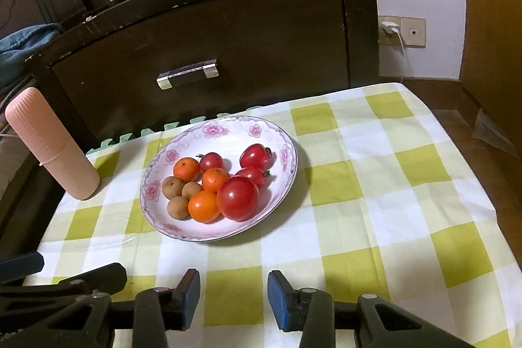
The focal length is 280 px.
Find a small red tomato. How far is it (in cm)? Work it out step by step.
Pixel: (258, 156)
Edge pixels: (241, 154), (271, 157)
Apparent size = √((271 − 241)² + (157 − 154)²) = 30 px
Actual size ≈ 3.3 cm
Distance = focal length × actual size / apparent size = 280 × 3.3 / 30 = 30.8 cm
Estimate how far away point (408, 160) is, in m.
0.270
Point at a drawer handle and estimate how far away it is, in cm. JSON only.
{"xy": [206, 69], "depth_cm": 34.5}
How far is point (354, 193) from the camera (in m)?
0.273
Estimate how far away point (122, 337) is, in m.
0.247
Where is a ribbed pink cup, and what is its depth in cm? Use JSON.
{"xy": [32, 119], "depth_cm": 26.8}
